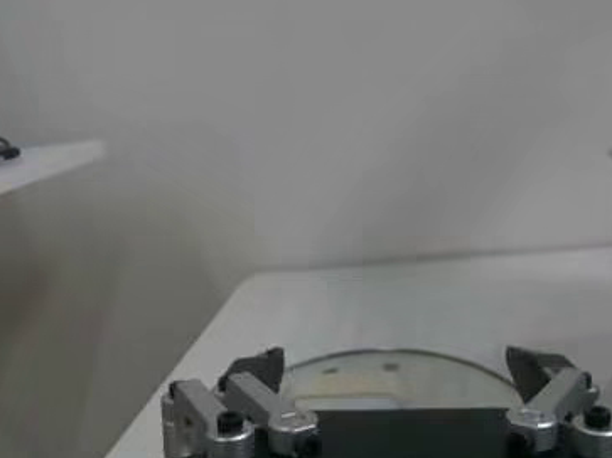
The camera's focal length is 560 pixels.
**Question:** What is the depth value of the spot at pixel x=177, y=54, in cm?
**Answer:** Close to 70.0 cm.

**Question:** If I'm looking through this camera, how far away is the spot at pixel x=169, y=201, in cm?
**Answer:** Maybe 76.6 cm.

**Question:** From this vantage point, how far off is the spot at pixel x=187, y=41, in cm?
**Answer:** 69.2 cm or so.

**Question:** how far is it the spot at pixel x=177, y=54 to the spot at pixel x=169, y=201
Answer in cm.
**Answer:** Around 19.0 cm, point to point.

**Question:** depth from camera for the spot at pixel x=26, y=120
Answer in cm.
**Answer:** The depth is 77.5 cm.

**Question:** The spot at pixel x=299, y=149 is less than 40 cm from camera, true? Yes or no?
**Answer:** No.

